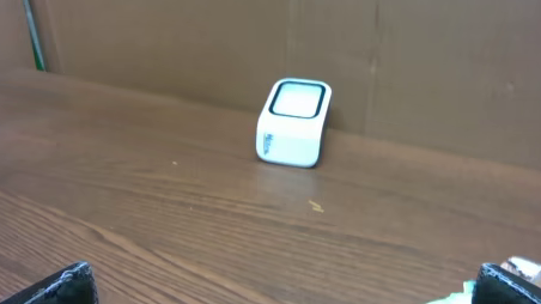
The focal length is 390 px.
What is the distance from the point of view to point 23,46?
1.022m

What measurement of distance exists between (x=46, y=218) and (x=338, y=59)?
0.464m

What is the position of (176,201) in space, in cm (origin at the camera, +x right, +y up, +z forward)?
(-11.0, -5.8, 46.1)

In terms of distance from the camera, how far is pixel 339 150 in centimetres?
59.2

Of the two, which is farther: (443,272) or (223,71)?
(223,71)

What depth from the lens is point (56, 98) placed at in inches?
31.10

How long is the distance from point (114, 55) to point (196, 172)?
499mm

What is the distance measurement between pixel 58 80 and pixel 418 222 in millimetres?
845

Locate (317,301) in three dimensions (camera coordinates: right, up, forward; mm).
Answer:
(40, -126, 330)

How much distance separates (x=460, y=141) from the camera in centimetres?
58.4

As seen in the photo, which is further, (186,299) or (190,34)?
(190,34)

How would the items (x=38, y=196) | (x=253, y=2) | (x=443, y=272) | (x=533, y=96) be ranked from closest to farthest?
(x=443, y=272), (x=38, y=196), (x=533, y=96), (x=253, y=2)

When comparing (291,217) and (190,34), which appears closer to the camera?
(291,217)

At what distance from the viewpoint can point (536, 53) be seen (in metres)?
0.494

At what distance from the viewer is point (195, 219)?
43.0cm

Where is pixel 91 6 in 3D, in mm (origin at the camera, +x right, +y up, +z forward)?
(-393, 320, 854)

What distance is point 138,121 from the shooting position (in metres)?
0.685

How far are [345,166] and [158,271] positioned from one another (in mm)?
291

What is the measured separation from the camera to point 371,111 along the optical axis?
2.079 ft

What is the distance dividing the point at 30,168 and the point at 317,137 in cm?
38.7

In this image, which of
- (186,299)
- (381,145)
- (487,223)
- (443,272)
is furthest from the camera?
(381,145)

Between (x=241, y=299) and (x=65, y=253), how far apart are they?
182 mm

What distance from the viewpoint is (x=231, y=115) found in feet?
2.352
